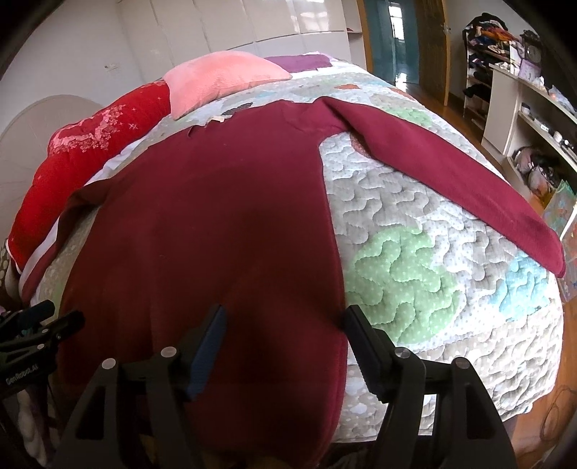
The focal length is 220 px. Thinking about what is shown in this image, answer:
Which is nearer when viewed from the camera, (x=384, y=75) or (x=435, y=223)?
(x=435, y=223)

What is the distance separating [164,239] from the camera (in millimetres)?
183

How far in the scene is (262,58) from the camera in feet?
1.826

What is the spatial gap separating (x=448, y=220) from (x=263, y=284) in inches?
6.08

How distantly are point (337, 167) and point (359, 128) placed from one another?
0.205ft

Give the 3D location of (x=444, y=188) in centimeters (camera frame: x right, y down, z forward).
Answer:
(14.6, -5.4, 15.9)

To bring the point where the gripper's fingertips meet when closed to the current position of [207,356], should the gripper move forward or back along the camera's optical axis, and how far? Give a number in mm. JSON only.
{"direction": "back", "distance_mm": 46}

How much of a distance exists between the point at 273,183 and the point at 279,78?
614 millimetres

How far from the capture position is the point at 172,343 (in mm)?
123

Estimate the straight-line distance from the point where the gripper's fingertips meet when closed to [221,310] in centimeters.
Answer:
3.9

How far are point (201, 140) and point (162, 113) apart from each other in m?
0.556

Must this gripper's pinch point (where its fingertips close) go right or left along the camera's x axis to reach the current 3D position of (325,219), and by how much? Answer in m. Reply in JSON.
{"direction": "right", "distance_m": 0.030}

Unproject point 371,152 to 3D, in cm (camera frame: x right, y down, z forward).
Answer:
(9.2, -10.0, 20.4)

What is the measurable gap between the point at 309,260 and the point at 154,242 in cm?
14.3

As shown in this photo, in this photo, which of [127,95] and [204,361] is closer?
[204,361]

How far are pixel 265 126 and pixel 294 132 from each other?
0.059 m

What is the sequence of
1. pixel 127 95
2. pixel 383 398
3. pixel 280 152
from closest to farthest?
pixel 383 398 < pixel 280 152 < pixel 127 95

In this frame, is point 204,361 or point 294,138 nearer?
point 204,361

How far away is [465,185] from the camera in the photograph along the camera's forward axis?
0.154m

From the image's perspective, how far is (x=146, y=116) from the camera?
22.45 inches

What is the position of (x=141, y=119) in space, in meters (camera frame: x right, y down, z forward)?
(-0.499, -0.450, 0.556)

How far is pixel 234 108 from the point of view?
0.448m

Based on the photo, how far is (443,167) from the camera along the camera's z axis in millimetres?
170

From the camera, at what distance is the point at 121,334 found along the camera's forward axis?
0.435ft

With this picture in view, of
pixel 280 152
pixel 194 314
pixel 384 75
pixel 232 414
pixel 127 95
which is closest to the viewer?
pixel 232 414

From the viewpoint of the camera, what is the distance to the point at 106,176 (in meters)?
0.408

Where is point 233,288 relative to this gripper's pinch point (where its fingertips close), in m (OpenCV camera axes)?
(-0.035, -0.010, 0.012)
